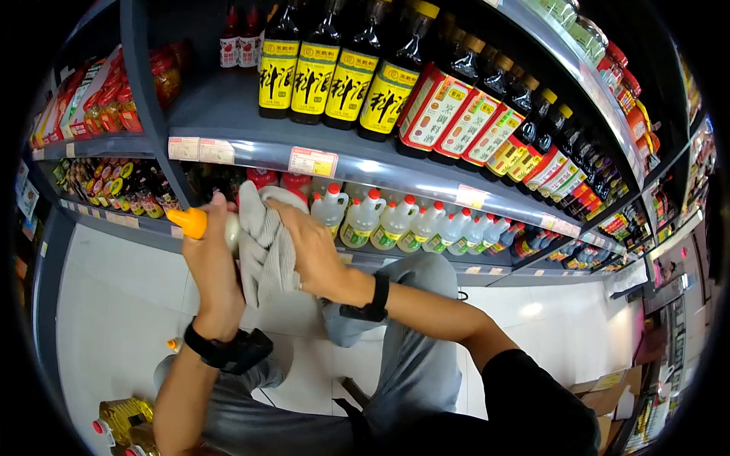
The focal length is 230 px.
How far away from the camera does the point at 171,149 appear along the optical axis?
0.284 m

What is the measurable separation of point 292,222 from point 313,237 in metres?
0.033

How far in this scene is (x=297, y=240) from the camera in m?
0.263

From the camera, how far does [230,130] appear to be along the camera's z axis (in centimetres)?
31.8

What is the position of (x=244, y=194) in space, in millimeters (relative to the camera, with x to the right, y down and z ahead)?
(-144, -39, 239)

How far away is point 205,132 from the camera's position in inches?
11.93

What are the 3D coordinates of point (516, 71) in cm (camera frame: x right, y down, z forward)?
(26.8, -28.7, 29.0)

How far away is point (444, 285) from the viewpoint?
400mm

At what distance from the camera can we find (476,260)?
84.8 centimetres

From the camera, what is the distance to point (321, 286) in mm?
289

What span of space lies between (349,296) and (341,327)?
1.239 ft

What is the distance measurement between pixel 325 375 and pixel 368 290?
61.0 cm

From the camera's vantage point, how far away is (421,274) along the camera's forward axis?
0.403 m

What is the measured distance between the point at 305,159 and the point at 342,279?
192 mm

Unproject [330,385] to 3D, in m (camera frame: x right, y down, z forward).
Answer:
(-0.139, 0.563, 0.690)

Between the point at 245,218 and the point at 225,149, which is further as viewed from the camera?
the point at 225,149

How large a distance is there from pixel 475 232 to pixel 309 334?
26.47 inches

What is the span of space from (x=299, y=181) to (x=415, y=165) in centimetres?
35.1

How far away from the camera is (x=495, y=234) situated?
29.48 inches

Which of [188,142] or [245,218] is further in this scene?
[188,142]
